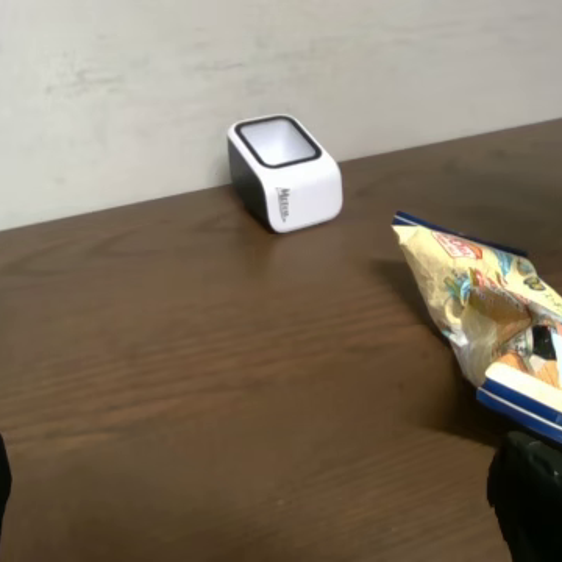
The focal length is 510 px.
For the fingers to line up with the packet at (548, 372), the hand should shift 16.0 cm to the right.
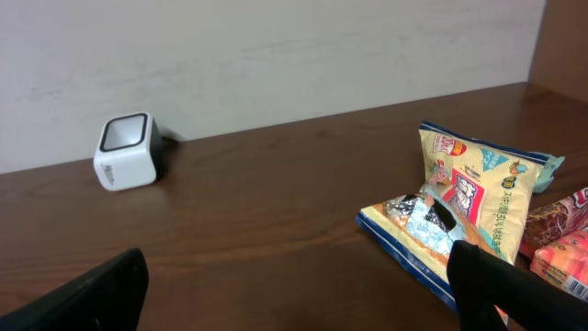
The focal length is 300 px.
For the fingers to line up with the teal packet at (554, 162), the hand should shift 30.4 cm to the right.
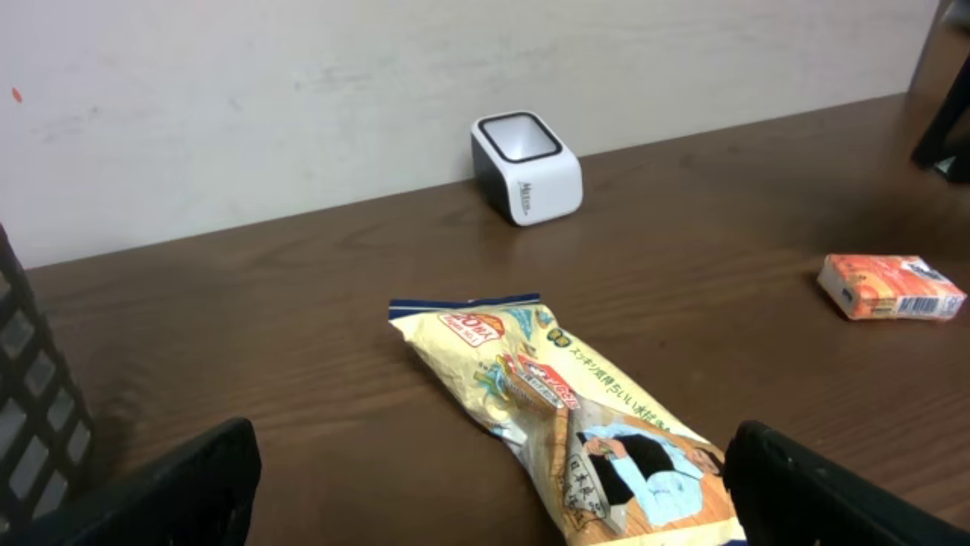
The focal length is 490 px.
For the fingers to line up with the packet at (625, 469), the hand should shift 5.7 cm to the right.
